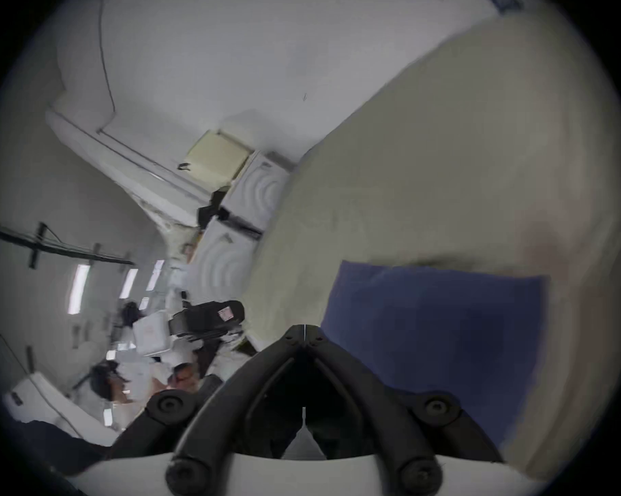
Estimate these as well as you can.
The depth gap between the surface at <374, 80> and the farther surface at <237, 184> is 55.8cm.
The surface at <429, 184> sits 22.0cm from the camera.
The difference in camera distance, the surface at <228, 195> minus the surface at <316, 173>, is 45.7cm.
The camera sees the surface at <242, 145> at a depth of 150.1cm.
The surface at <412, 160> is at a depth of 26.7cm.
